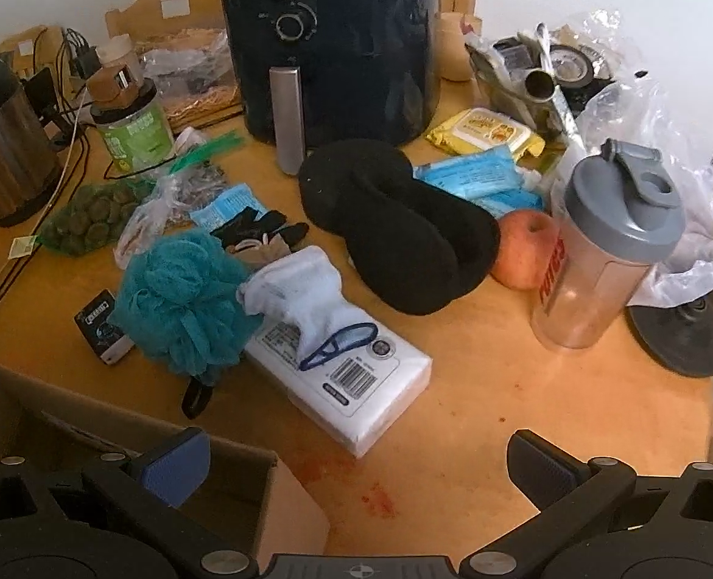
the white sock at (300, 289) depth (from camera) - 323 millimetres
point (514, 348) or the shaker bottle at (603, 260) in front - the shaker bottle at (603, 260)
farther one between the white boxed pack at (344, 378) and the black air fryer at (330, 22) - the black air fryer
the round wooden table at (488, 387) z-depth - 378 millimetres
